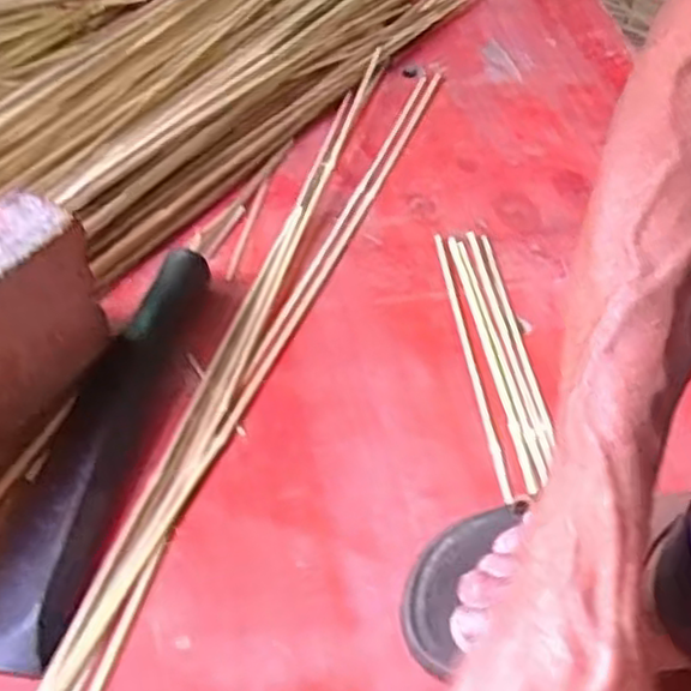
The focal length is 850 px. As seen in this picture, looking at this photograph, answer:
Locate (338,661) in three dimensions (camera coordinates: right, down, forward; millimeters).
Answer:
(-3, 158, 436)

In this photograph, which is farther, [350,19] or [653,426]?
[350,19]

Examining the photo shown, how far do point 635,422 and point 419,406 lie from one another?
0.226 meters

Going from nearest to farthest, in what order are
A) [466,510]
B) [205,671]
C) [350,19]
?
[205,671] < [466,510] < [350,19]

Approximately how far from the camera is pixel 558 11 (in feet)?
2.945

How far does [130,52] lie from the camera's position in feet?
2.387

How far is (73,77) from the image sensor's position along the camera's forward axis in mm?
702

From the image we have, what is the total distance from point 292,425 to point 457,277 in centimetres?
17.6

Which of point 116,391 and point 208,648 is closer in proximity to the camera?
point 208,648

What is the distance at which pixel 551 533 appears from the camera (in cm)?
33.2

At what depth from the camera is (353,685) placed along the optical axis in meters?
0.428

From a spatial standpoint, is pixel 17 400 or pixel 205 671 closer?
pixel 205 671

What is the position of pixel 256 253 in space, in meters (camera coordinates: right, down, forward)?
(-0.066, -0.069, 0.637)

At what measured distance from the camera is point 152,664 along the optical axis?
1.405ft

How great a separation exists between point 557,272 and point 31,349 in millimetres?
359

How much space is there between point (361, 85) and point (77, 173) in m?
0.278

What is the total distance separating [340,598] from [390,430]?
0.114m

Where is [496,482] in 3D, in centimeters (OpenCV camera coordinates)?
(8.9, 8.1, 50.6)

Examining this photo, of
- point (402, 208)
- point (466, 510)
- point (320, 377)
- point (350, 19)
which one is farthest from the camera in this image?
point (350, 19)

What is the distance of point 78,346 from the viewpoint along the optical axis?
524 millimetres

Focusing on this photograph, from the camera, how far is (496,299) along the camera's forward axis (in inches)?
23.70

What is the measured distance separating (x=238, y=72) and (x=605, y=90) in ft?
1.105

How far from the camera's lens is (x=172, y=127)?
2.164 ft
